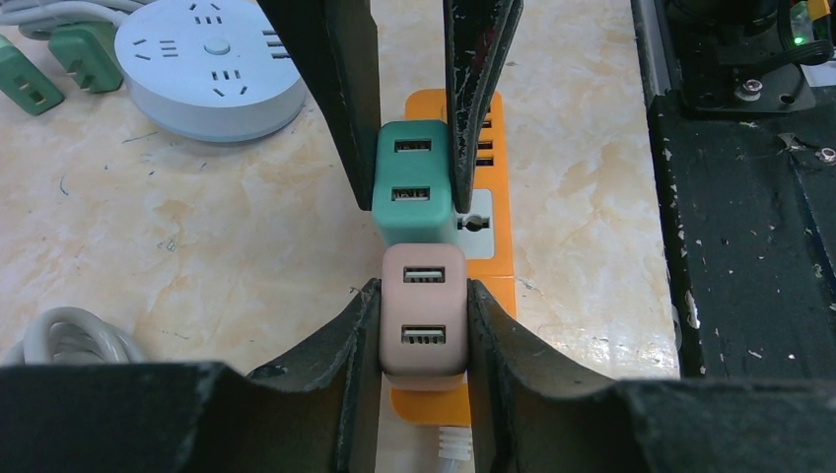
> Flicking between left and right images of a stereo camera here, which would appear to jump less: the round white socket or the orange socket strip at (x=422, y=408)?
The round white socket
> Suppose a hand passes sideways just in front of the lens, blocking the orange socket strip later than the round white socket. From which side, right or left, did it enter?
Left
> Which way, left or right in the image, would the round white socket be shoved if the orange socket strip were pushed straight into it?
Left
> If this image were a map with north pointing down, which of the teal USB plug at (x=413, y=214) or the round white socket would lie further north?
The teal USB plug
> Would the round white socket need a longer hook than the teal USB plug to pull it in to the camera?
Yes
